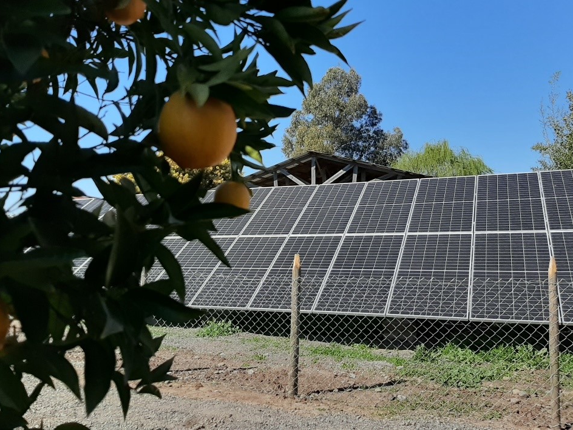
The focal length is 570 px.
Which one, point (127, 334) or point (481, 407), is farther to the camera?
point (481, 407)

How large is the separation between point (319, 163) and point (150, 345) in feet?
55.4

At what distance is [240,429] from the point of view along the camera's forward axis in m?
4.50

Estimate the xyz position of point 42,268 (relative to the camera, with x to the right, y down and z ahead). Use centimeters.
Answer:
(-27, 6, 62)

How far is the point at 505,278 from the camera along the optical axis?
20.1 feet

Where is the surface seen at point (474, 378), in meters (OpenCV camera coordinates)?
(1.88, 1.63, 5.69)

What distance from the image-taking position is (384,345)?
7.19 m

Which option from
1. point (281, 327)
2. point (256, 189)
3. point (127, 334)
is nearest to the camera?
point (127, 334)

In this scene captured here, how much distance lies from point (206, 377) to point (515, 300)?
326 centimetres

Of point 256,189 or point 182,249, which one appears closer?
point 182,249

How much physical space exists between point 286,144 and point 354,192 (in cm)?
2859

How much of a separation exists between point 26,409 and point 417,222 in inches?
275

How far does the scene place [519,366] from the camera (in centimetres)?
606

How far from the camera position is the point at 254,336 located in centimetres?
776

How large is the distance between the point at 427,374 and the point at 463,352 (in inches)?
32.8

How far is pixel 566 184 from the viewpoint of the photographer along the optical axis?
26.4 ft

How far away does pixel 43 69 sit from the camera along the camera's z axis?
0.72 meters

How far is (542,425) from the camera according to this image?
4534mm

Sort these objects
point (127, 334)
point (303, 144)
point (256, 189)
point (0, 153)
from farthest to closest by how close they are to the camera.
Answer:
point (303, 144) > point (256, 189) > point (0, 153) > point (127, 334)

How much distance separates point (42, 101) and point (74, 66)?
90 mm

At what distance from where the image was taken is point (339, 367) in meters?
6.22

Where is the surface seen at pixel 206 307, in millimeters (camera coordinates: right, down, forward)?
(-930, 1071, 6587)

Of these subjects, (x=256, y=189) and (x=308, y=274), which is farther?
(x=256, y=189)
